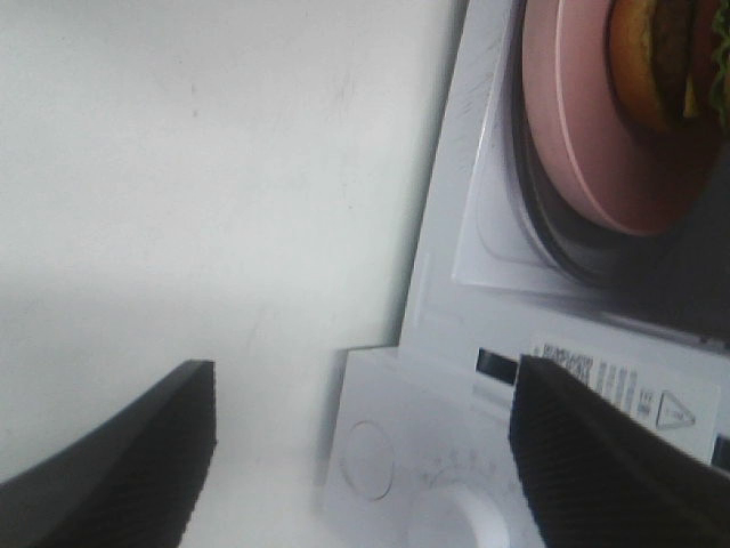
If the round button at pixel <368, 462> tows the burger at pixel <667, 45> behind it, which way is the pair heading in the image, right or left?
A. left
B. right
A

If a crop box centered on the round button at pixel <368, 462> were slid until it was centered on the burger at pixel <667, 45>, would it slide right or left?
A. right
B. left
A

